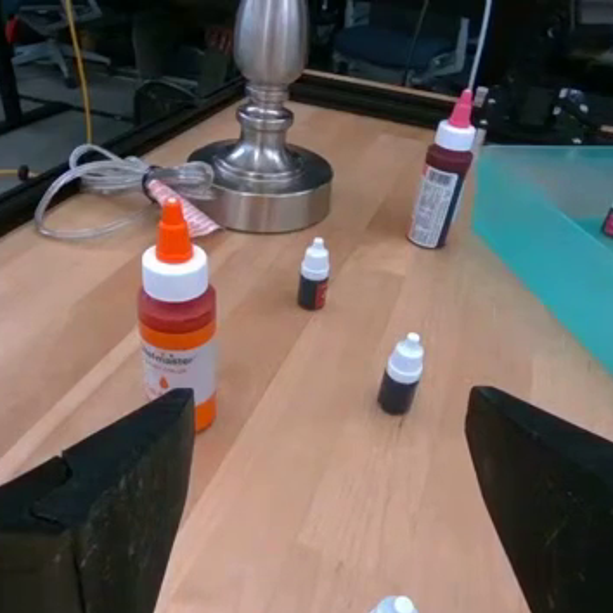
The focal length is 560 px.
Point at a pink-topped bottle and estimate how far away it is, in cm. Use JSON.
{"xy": [451, 149], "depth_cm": 40.6}
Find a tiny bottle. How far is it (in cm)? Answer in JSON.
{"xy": [317, 257], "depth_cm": 35.8}
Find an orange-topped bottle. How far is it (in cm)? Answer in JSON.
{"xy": [179, 293], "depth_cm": 23.3}
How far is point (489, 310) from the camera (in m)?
0.40
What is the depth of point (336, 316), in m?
0.38
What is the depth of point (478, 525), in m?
0.26
